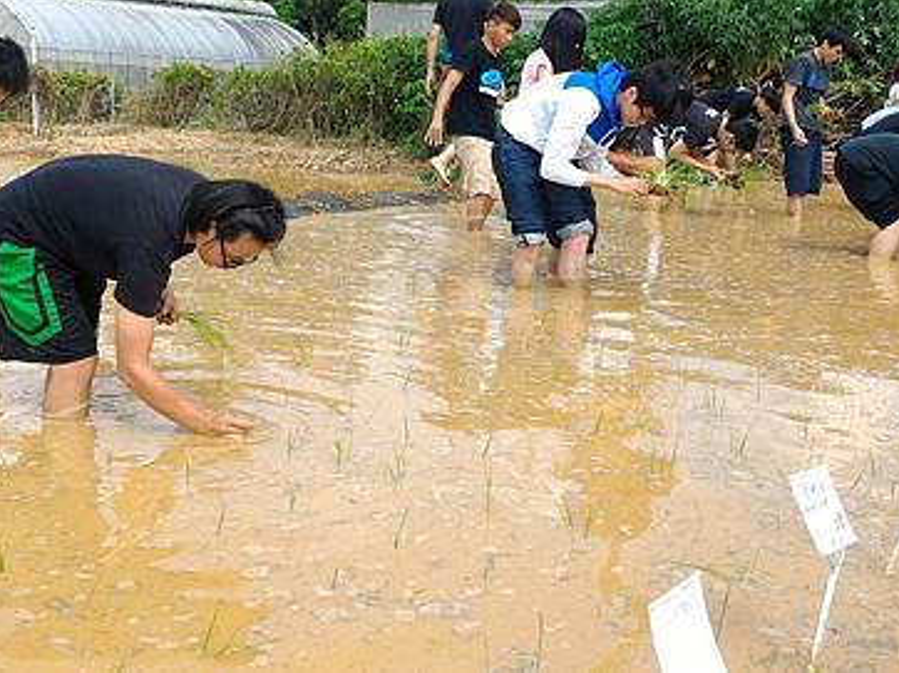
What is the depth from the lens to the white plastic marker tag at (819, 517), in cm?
237.1
